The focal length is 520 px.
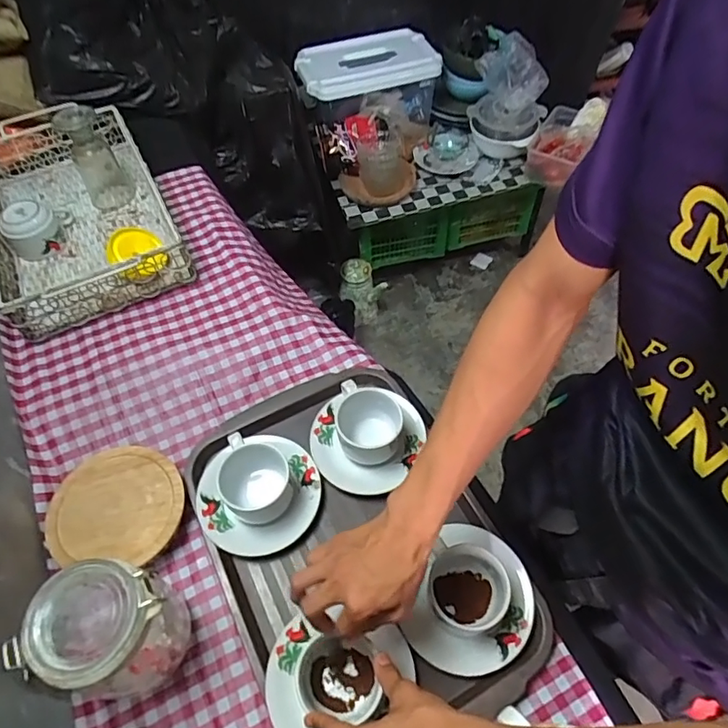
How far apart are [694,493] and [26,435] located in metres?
0.71

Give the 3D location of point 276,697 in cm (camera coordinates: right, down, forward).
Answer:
(-8.8, 33.2, 51.6)

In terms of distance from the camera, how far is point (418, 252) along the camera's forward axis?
63.92 inches

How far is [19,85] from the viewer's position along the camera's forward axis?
0.91m

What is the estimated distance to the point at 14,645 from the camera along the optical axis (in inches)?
16.57

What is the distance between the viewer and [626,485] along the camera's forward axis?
400mm

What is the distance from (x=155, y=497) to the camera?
2.012 feet

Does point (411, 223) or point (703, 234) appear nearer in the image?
point (703, 234)

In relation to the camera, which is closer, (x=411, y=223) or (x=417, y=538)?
(x=417, y=538)

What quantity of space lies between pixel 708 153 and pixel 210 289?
2.156 ft

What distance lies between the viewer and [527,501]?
0.61 m

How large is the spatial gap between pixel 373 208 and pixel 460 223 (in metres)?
0.32

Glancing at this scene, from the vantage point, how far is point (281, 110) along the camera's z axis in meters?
1.07

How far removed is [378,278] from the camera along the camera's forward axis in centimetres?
165.2

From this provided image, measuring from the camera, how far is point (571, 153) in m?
1.35

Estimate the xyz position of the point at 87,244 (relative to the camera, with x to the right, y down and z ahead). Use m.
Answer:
(-0.435, -0.187, 0.814)

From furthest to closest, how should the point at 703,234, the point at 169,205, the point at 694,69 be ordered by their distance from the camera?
1. the point at 169,205
2. the point at 703,234
3. the point at 694,69

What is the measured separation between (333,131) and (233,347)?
2.888 feet

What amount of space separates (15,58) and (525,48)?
1.18m

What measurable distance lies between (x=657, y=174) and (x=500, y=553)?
432 mm

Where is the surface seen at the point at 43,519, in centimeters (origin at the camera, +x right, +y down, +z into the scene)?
(-37.2, 18.1, 60.3)

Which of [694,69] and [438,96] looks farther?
[438,96]

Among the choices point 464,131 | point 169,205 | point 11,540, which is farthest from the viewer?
point 464,131
